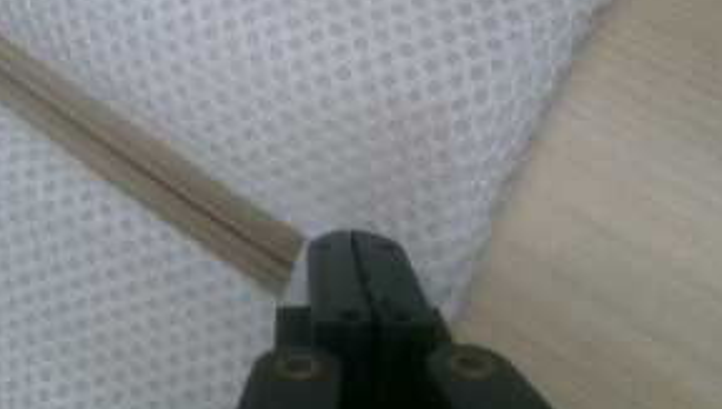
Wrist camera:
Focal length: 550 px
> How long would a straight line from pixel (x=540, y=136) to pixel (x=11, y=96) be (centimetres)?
roughly 10.8 cm
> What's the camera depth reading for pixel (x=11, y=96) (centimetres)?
roughly 10.8 cm
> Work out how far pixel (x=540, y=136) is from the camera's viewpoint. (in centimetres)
roughly 11.1 cm
